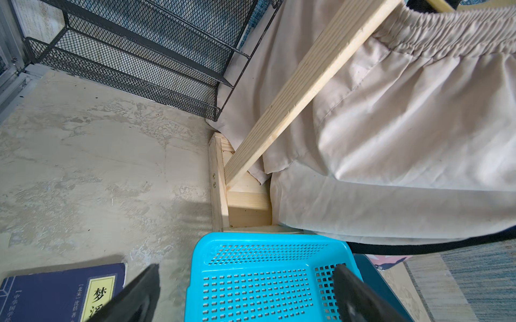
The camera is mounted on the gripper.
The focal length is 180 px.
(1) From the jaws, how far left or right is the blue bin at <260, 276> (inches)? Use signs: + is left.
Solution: -0.9
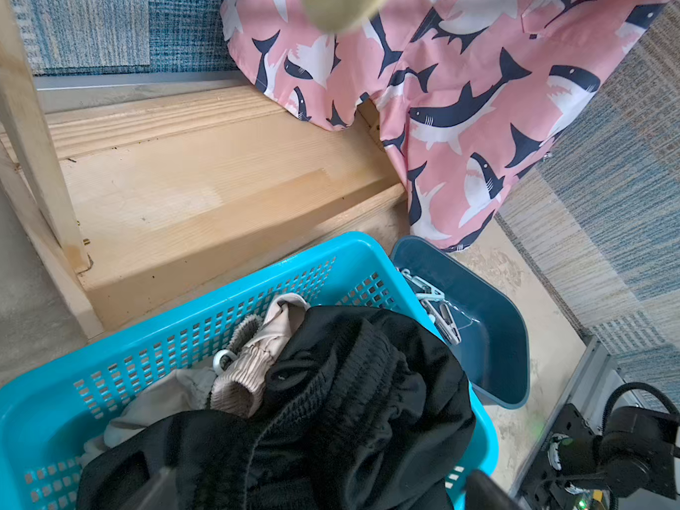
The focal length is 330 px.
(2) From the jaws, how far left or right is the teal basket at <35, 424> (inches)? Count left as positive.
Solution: 7.0
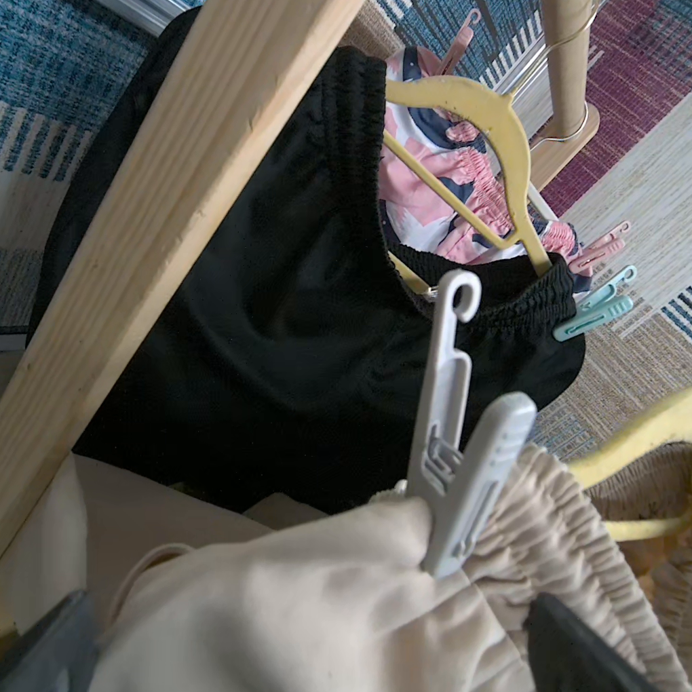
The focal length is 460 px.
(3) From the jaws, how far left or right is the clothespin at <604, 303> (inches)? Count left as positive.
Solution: -8.7
